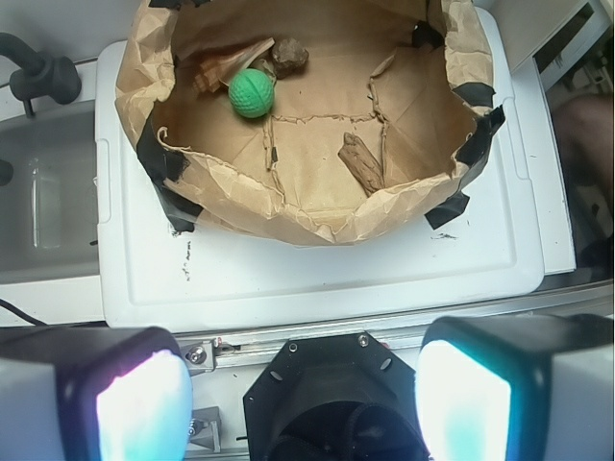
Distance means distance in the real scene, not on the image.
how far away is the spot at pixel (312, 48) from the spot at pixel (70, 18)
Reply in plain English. The segment joining the spot at pixel (70, 18) and the spot at pixel (312, 48) has a length of 233 millimeters.
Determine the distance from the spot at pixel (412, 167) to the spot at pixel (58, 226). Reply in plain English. In the real scene, the spot at pixel (412, 167) and the spot at pixel (58, 226) are separated by 342 millimeters, point to point.
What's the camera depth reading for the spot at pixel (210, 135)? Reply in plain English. Relative to the camera, the spot at pixel (210, 135) sits at a depth of 296 millimeters.
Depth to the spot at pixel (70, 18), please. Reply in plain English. The image puts the spot at pixel (70, 18) at a depth of 271 millimeters.
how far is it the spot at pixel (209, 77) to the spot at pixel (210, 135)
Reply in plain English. The spot at pixel (210, 135) lies at a distance from the spot at pixel (209, 77) of about 51 millimeters.
